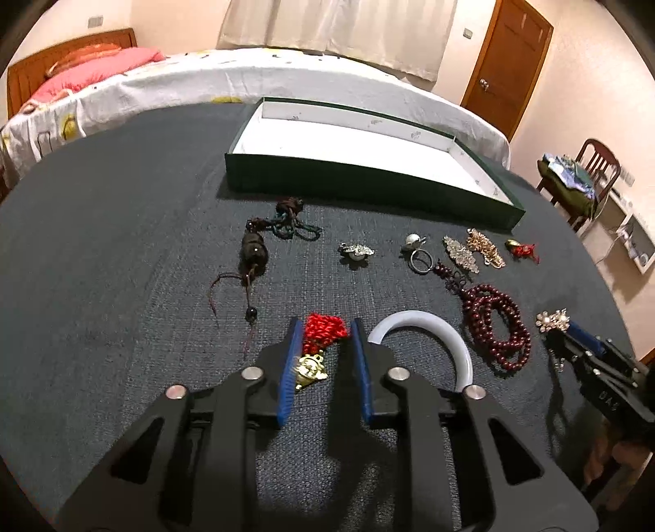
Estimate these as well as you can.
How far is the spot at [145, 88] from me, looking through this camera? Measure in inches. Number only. 15.3
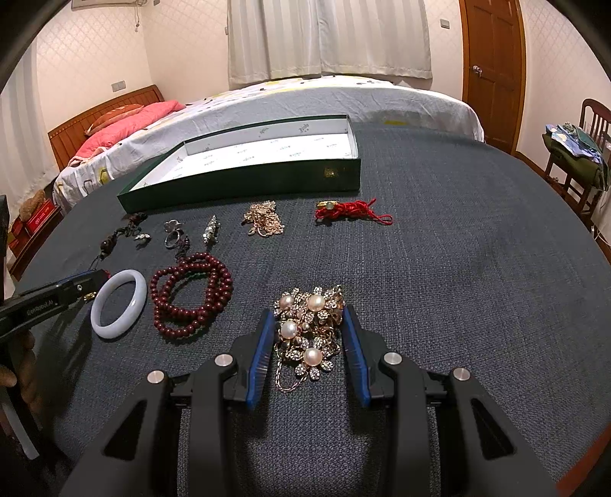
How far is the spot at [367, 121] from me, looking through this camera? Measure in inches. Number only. 20.6
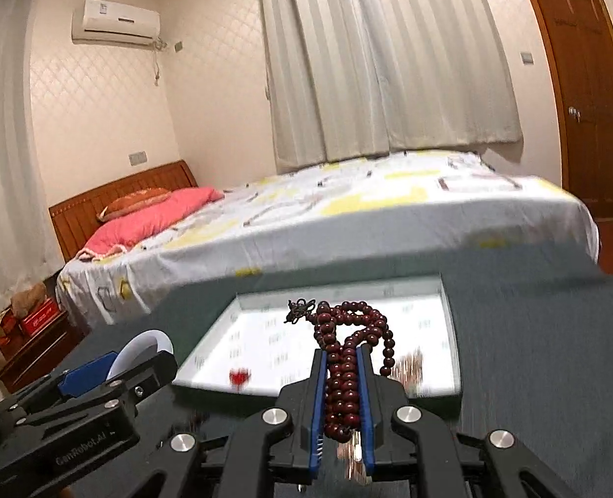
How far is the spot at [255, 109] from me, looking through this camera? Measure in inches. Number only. 81.1
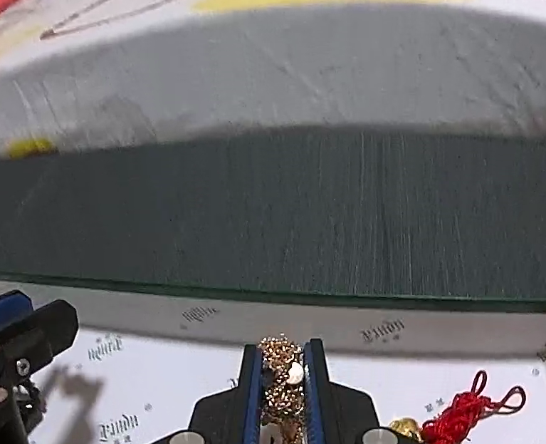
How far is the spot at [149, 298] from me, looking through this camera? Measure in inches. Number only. 6.8
